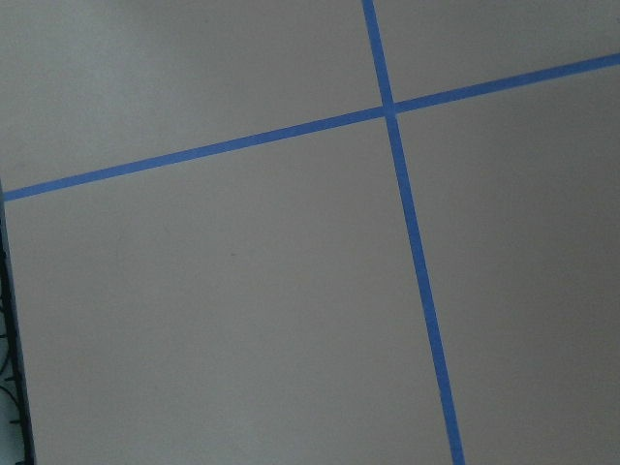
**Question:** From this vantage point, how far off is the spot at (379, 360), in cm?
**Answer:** 39.8 centimetres

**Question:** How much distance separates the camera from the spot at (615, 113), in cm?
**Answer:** 38.1 centimetres

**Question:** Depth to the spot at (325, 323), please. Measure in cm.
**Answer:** 40.6 centimetres

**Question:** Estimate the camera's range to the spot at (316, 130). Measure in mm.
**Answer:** 416 millimetres

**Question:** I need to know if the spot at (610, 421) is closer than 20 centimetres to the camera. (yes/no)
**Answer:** no

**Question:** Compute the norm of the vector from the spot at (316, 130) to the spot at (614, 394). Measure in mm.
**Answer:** 339 millimetres

